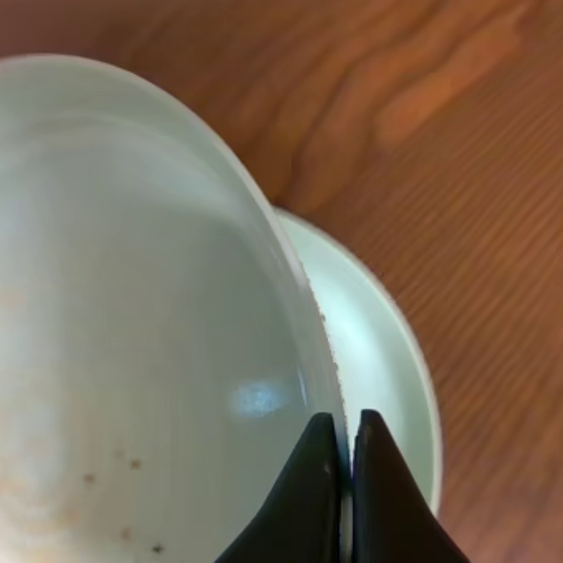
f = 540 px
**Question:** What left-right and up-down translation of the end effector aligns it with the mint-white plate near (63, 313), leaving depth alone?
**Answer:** left by 7 centimetres, then up by 0 centimetres

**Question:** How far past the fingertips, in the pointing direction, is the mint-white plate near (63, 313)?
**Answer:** around 4 centimetres

